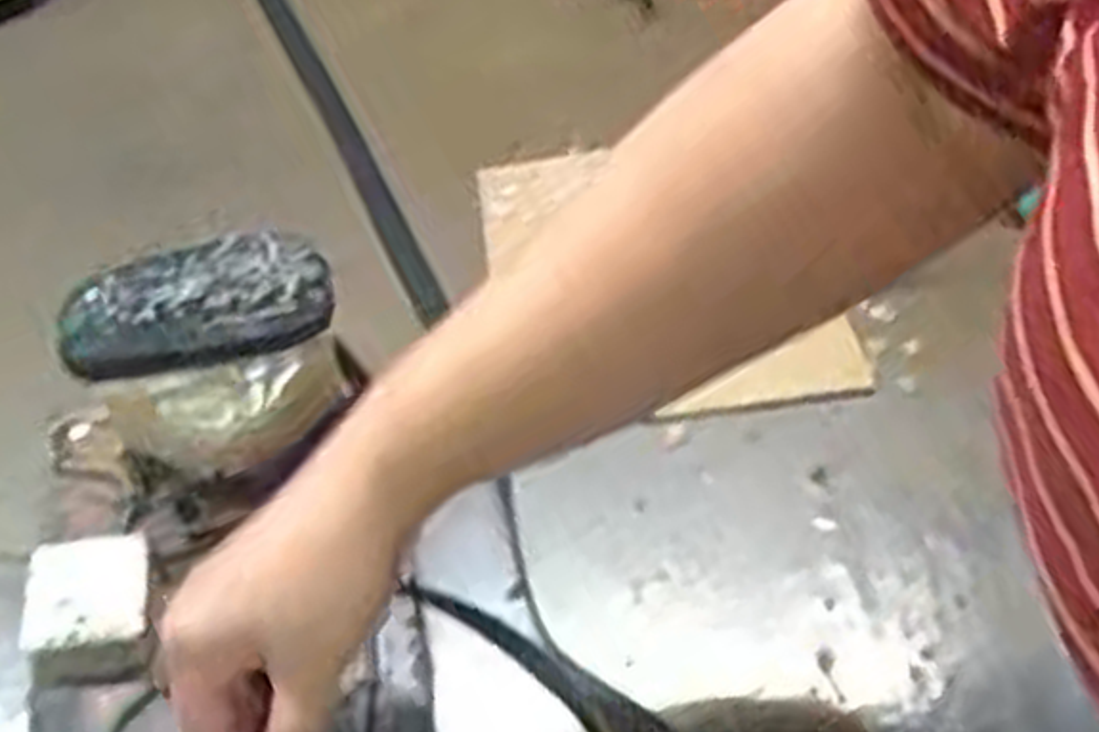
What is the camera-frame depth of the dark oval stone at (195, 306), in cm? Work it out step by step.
Opposite edges: (56, 335), (334, 280)
Physical span across the line of sight ≈ 10.7 cm
Span in pixels = sqrt((334 - 56)^2 + (335 - 280)^2) = 283 px
Focal length ≈ 1520 px
Distance from the camera = focal length * physical span / span in pixels = 1520 * 10.7 / 283 = 57.5 cm
